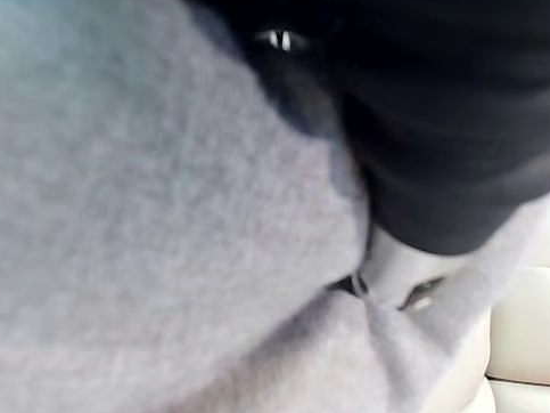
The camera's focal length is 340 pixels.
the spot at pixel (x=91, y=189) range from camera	5.0 centimeters
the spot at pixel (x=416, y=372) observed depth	9.3 centimeters
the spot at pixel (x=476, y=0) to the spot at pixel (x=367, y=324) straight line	7.5 centimeters
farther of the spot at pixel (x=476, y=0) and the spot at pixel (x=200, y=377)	the spot at pixel (x=200, y=377)
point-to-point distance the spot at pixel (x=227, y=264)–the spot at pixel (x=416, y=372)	6.6 centimeters
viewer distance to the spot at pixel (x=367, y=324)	8.9 centimeters
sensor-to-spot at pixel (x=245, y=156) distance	6.2 centimeters
